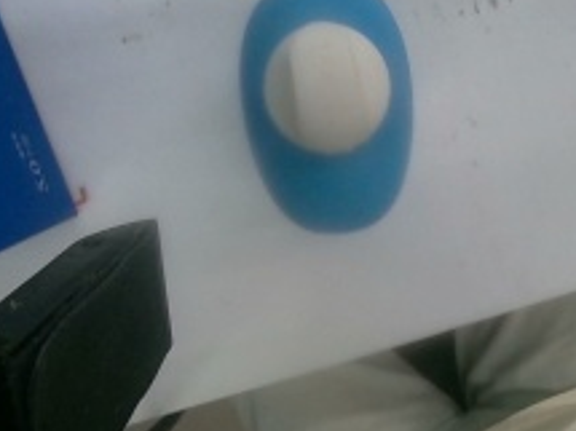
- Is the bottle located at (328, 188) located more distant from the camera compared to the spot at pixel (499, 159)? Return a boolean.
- false
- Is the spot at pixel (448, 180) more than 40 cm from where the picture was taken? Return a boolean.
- false
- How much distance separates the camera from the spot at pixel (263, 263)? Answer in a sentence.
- I'd say 35.6 cm.
